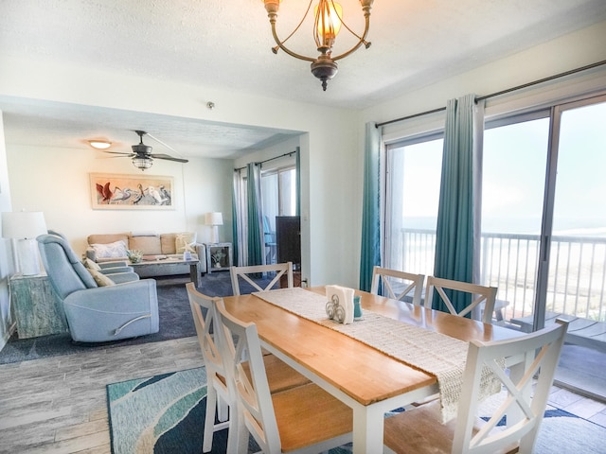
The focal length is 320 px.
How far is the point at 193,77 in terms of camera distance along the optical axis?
9.20 ft

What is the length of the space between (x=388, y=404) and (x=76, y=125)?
4942 mm

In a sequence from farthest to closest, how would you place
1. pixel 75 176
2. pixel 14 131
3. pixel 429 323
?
pixel 75 176 → pixel 14 131 → pixel 429 323

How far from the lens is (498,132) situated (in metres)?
2.71

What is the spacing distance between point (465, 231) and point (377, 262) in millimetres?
1152

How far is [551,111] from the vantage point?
228cm

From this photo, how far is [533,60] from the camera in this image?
2320 millimetres

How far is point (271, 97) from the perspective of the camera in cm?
337

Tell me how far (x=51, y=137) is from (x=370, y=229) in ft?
16.3

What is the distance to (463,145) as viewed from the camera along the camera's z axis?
2.65 meters

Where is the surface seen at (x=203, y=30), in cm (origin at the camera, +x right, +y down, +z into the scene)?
(-65, -127, 205)

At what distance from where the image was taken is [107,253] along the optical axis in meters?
5.39

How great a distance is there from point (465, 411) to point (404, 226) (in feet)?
9.45

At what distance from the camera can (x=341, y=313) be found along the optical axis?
152 centimetres

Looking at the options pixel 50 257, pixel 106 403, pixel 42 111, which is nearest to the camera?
pixel 106 403

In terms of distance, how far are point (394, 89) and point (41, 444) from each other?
149 inches

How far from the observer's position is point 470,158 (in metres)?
2.62

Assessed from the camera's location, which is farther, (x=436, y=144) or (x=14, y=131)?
(x=14, y=131)

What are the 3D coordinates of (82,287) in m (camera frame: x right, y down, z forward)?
(-2.09, 0.57, 3.01)

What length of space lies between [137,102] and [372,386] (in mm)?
2960

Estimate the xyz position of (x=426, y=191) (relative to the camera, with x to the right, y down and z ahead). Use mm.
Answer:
(1316, -378, 3379)

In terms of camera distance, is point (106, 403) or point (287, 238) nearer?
point (106, 403)

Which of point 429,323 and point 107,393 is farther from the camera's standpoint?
point 107,393
